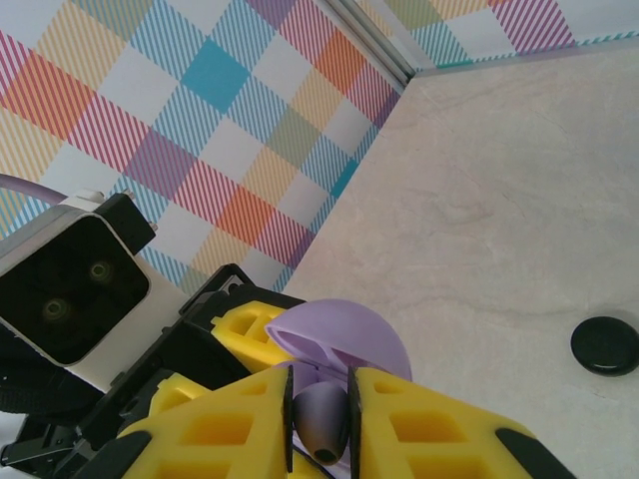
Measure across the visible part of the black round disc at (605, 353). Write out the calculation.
True size: about 4.8 cm
Opposite edges: (605, 316), (605, 375)
Size in the image = 375 - 316 = 59 px
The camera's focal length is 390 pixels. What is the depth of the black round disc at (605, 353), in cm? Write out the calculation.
Depth = focal length * true size / size in the image = 390 * 4.8 / 59 = 31.7 cm
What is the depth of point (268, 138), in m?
0.724
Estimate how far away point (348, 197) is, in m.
0.731
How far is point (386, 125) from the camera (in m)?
0.754
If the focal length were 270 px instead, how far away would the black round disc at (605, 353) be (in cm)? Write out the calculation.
Depth = focal length * true size / size in the image = 270 * 4.8 / 59 = 22.0 cm
